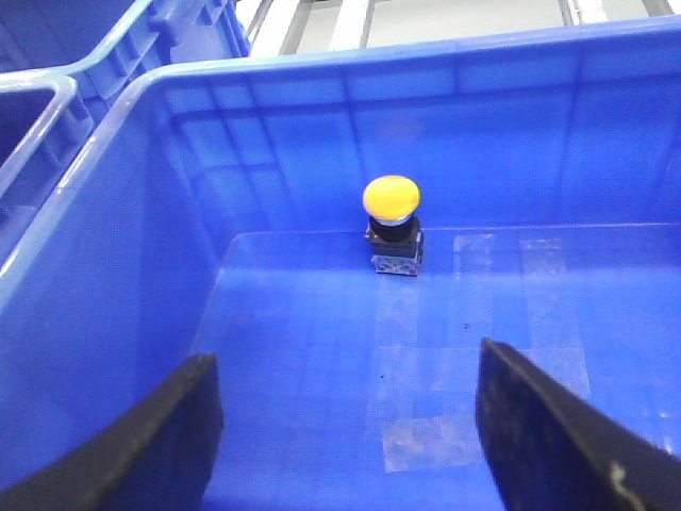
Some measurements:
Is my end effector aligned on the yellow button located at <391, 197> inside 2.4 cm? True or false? False
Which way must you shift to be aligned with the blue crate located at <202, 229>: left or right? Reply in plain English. Confirmed: left.
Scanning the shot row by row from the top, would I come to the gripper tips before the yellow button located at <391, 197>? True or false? False.
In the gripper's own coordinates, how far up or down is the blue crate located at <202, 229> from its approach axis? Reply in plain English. The up/down move of the end effector in its own frame that lines it up with the blue crate located at <202, 229> is 6.6 cm down.
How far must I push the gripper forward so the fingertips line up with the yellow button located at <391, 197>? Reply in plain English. That'd be 24.5 cm.
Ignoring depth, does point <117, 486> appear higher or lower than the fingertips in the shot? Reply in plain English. Point <117, 486> is lower in the shot.
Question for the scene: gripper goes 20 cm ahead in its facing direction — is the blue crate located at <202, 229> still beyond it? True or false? True
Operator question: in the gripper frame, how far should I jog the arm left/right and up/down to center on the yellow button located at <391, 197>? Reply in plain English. It's 3.1 cm right and 2.4 cm down in the gripper's frame.
